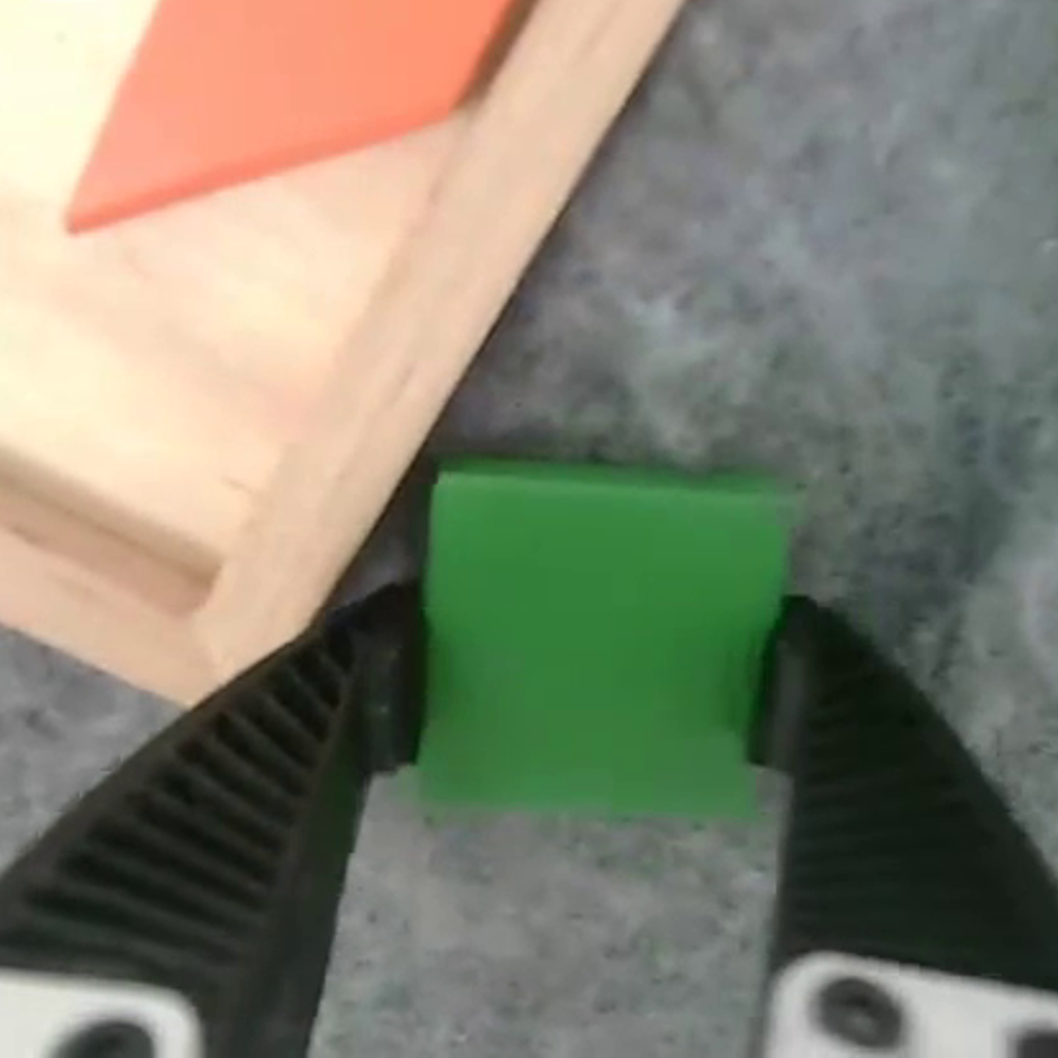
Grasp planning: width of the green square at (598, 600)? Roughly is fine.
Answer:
I'd put it at 3 centimetres.
